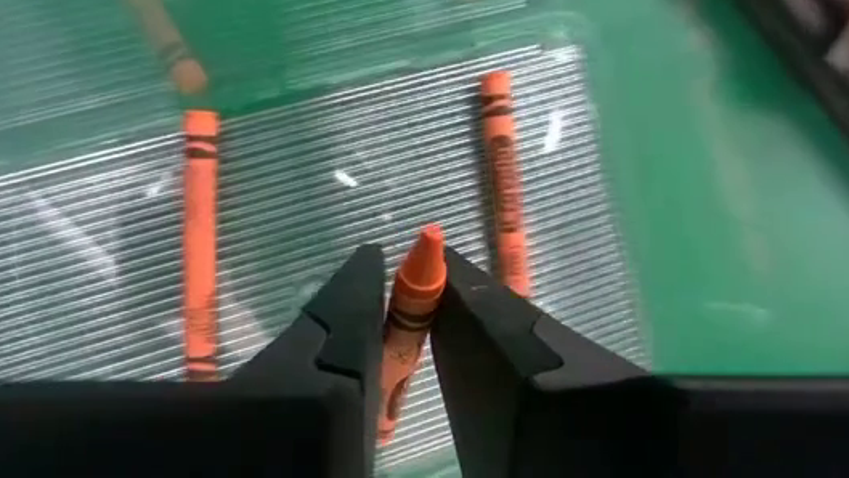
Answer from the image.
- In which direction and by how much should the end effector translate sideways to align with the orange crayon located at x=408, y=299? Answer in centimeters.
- Left: 0.3 cm
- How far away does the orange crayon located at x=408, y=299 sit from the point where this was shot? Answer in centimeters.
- 8.8 cm
